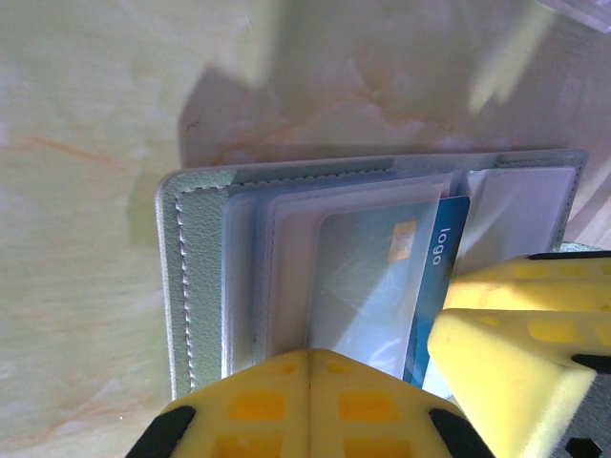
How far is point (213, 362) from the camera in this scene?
0.293ft

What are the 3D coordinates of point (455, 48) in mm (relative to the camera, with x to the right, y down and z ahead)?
(39, -47, 97)

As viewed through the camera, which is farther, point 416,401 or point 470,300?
point 470,300

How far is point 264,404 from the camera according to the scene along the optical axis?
0.067 meters

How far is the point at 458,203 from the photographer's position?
0.354 ft

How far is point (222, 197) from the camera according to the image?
0.075 meters

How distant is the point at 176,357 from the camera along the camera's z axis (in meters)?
0.085

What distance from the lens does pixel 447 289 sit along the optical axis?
0.121 m

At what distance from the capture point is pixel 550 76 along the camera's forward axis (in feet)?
0.403

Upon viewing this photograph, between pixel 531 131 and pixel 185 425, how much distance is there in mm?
136

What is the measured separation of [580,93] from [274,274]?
0.135m

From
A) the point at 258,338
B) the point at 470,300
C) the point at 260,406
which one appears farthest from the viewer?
the point at 470,300

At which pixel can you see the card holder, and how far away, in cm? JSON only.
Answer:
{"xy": [196, 286], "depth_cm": 7.9}

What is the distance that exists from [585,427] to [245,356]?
7.3cm

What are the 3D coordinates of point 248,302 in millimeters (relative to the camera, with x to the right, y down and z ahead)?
(-13, 16, 83)

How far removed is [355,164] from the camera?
0.092 metres

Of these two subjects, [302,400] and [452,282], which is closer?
[302,400]

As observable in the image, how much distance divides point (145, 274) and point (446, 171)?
0.276ft
